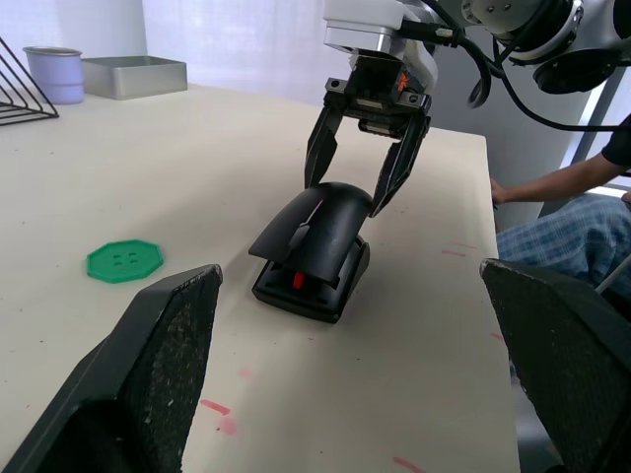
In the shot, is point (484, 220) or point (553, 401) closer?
point (553, 401)

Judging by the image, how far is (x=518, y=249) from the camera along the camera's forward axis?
861 mm

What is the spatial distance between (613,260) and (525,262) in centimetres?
16.1

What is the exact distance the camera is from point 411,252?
32.2 cm

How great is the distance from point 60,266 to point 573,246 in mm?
897

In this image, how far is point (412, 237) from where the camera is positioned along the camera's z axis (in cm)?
34.6

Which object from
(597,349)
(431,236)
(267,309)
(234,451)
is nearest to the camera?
(597,349)

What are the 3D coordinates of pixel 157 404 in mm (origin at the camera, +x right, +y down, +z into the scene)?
(-26, 28, 63)

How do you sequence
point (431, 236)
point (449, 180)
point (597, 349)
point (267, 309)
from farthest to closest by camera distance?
1. point (449, 180)
2. point (431, 236)
3. point (267, 309)
4. point (597, 349)

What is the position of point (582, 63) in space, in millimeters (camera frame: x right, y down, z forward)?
(214, -139, 307)

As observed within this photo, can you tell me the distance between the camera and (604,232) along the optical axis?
779 mm

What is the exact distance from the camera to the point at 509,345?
0.092 m

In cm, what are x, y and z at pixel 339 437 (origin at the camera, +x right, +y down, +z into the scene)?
(1.1, 8.8, 16.9)

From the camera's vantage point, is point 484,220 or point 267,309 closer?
point 267,309

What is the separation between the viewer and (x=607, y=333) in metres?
0.063

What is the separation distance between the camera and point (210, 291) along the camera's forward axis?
3.75 inches

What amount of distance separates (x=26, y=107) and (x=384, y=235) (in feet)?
1.924

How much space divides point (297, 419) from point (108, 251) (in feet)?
0.593

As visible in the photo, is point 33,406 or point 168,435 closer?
point 168,435

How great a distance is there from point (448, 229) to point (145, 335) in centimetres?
34.5

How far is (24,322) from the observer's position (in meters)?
0.207

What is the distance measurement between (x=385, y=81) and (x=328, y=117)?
0.051 meters

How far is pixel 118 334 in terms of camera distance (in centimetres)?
6.4
